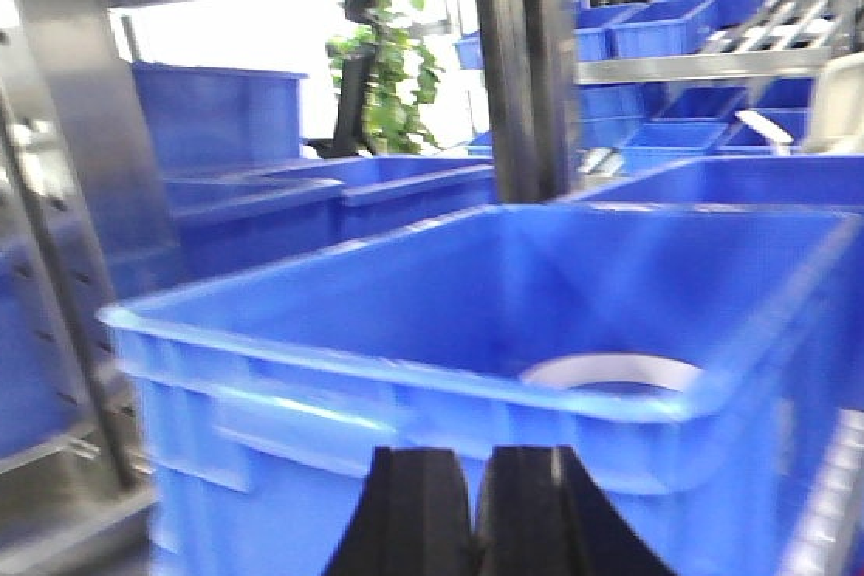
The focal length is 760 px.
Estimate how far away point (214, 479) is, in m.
0.38
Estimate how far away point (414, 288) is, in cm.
62.5
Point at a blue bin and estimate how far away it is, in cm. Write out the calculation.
Location: (209, 115)
Endpoints: (212, 166), (218, 68)
Size in the image = sqrt((218 - 212)^2 + (166 - 68)^2) = 98 px
Actual size ≈ 15.0 cm
Distance from the camera = focal length * actual size / size in the image = 760 * 15.0 / 98 = 116.3 cm
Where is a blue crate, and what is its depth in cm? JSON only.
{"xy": [281, 370], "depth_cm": 34.3}
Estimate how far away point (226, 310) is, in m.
0.47
